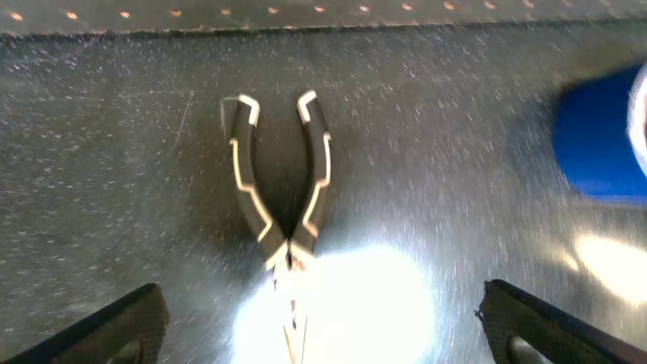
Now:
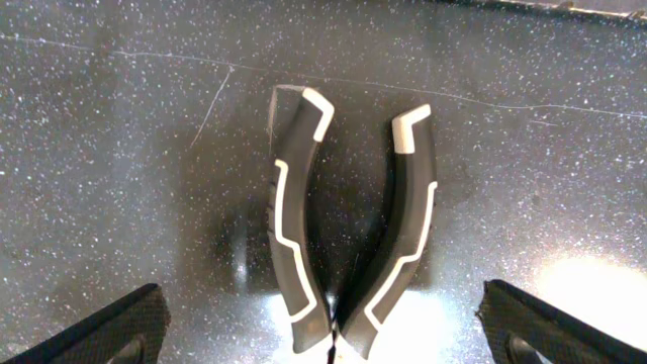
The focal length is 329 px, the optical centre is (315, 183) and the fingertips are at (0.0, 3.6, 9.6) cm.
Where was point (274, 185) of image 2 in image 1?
[231, 155]
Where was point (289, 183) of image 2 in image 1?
[240, 151]
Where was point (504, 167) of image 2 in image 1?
[374, 122]
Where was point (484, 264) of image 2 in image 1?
[378, 186]
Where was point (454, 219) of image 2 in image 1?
[352, 162]
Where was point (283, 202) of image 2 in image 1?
[238, 164]
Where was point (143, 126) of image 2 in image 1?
[141, 139]
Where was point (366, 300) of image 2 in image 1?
[302, 217]
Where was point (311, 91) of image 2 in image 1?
[243, 96]
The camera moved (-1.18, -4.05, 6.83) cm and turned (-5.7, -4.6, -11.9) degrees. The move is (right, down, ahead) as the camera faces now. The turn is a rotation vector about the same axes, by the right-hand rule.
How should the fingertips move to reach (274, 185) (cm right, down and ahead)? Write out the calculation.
In image 1: (231, 155)
Lens distortion: small
Corrected for the turn = (231, 155) rotated by (5.7, 4.6, 11.9) degrees = (268, 108)
Shift in y = 108 - 185 = -77 px
Pixels from centre = 108 - 183 = -75 px
Depth = (focal length * move down - pixels from centre * move ahead) / shift = (329 * (-4.05) - (-75) * 6.83) / (-77) = (-1332.45 - (-512.25)) / (-77) = -820.2 / (-77) = 10.7 cm
Right of the camera = (x - centre x) * depth / focal length = (274 - 315) * 10.7 / 329 = -1.3 cm
Down from the camera = (y - centre y) * depth / focal length = (185 - 183) * 10.7 / 329 = 0.1 cm
From the fingertips = (right, down, depth) - fingertips = (-1.3, 0.1, 10.7) - (0.0, 3.6, 9.6) = (-1.3, -3.5, 1.1) cm
Is that point where the fingertips would close? no
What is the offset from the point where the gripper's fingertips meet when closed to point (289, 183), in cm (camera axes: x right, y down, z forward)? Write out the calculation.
In image 1: (240, 151)
Lens distortion: small
Corrected for the turn = (240, 151) rotated by (5.7, 4.6, 11.9) degrees = (278, 106)
Shift in y = 106 - 183 = -77 px
Pixels from centre = 106 - 183 = -77 px
Depth = (focal length * move down - pixels from centre * move ahead) / shift = (329 * (-4.05) - (-77) * 6.83) / (-77) = (-1332.45 - (-525.91)) / (-77) = -806.54 / (-77) = 10.5 cm
Right of the camera = (x - centre x) * depth / focal length = (289 - 315) * 10.5 / 329 = -0.8 cm
Down from the camera = (y - centre y) * depth / focal length = (183 - 183) * 10.5 / 329 = 0.0 cm
From the fingertips = (right, down, depth) - fingertips = (-0.8, 0.0, 10.5) - (0.0, 3.6, 9.6) = (-0.8, -3.6, 0.9) cm
Is that point where the fingertips would close? no
